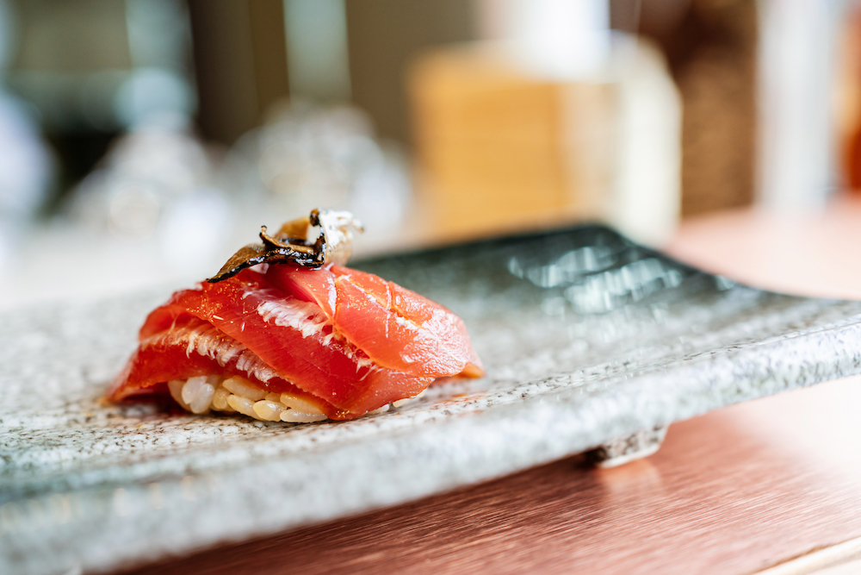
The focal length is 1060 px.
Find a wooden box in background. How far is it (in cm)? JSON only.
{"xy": [545, 144], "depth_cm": 60.5}
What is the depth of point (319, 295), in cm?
18.5
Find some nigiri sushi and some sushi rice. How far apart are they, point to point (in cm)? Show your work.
Nigiri sushi: at (296, 334), depth: about 18.4 cm
Sushi rice: at (250, 399), depth: about 18.4 cm
Offset in the image plane: about 1.4 cm
Depth offset = 18.4 - 18.4 = 0.0 cm
Distance = sqrt(offset in the image plane^2 + depth offset^2) = sqrt(1.4^2 + 0.0^2) = 1.4 cm
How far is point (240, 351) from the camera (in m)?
0.188
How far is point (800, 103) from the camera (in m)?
0.523
